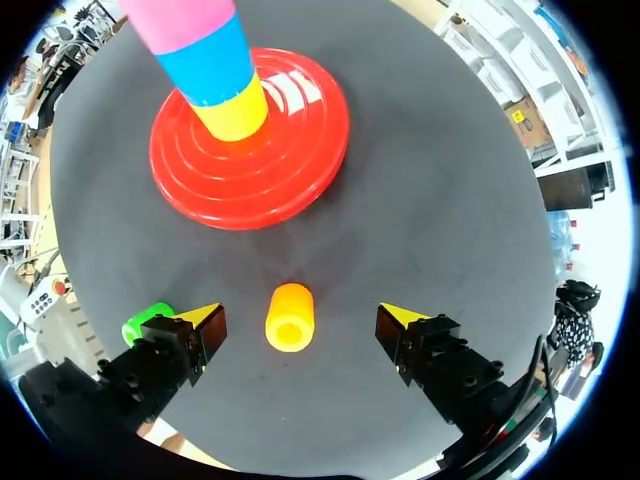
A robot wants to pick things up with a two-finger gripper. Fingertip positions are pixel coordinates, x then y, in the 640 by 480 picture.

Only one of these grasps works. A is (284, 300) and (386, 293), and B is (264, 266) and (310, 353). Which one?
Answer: B

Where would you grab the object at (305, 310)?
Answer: [[255, 307], [328, 315]]

